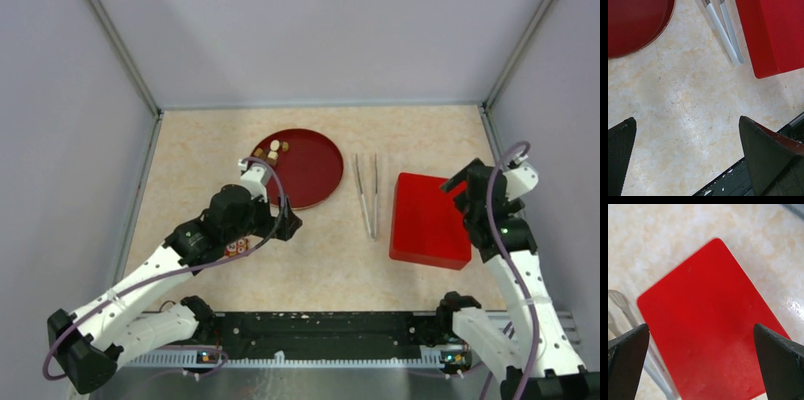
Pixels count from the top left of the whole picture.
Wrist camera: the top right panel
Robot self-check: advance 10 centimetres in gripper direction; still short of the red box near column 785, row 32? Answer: Yes.
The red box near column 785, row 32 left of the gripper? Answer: No.
